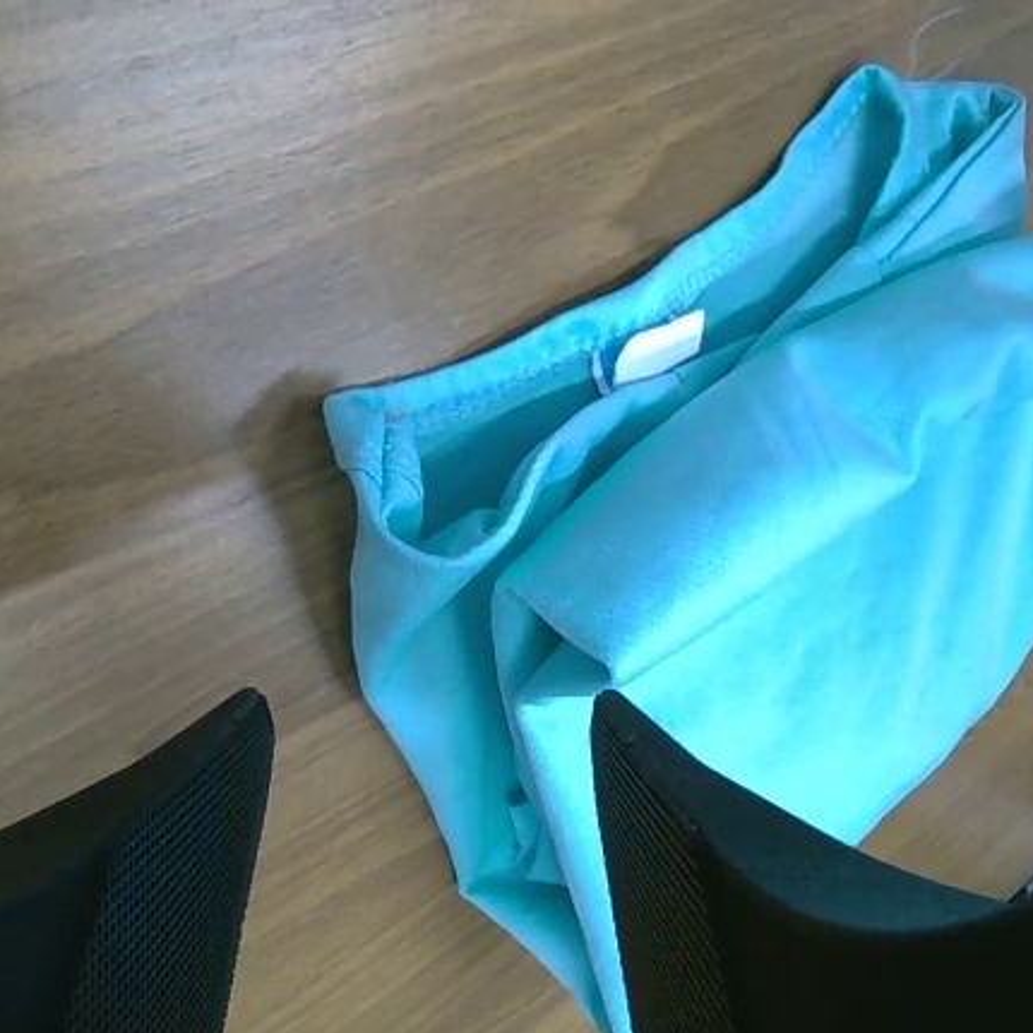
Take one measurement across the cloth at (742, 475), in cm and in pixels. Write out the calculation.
Physical size ~ 22.9 cm
Edges: (423, 785), (1025, 202)
Apparent size = sqrt((1025 - 423)**2 + (785 - 202)**2) = 838 px
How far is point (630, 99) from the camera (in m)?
0.20
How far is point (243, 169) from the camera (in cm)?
16.2
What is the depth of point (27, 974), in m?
0.07
